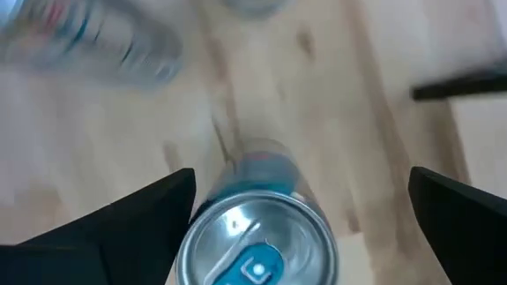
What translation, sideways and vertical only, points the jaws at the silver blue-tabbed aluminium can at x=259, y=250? Left: 1.7 centimeters; down: 0.9 centimeters
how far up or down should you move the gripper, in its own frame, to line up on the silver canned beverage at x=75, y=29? Up: 5.5 centimeters
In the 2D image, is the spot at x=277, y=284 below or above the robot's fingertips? Below
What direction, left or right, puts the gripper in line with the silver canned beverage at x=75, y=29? Left
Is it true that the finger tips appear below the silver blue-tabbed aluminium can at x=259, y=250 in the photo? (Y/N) N
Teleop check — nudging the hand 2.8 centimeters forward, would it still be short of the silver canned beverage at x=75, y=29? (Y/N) N
